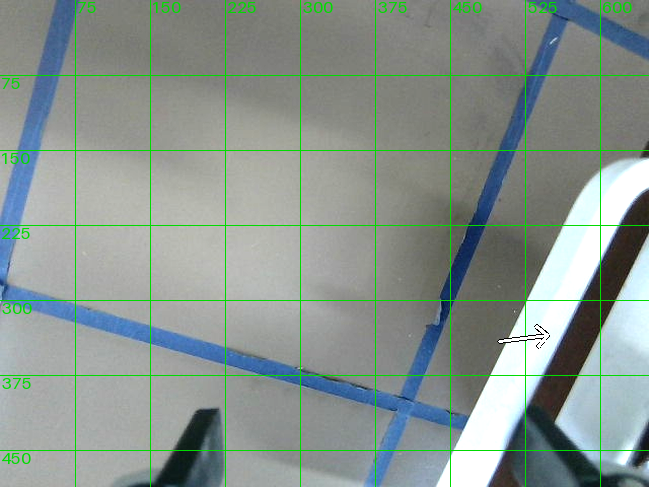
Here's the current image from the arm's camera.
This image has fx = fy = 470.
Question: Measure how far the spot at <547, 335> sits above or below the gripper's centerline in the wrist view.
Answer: Offset is 3.4 centimetres up.

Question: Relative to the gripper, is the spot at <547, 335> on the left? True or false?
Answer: False

